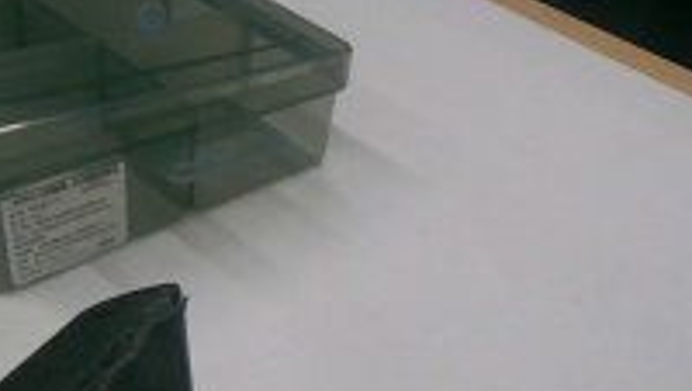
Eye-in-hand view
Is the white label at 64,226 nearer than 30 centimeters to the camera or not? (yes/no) Yes
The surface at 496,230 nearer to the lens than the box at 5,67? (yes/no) No
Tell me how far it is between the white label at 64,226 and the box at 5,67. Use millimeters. Straight-line distance, the white label at 64,226 to the box at 5,67: 52 millimeters.
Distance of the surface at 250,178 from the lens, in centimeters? The camera sees the surface at 250,178 at a depth of 26.1 centimeters.
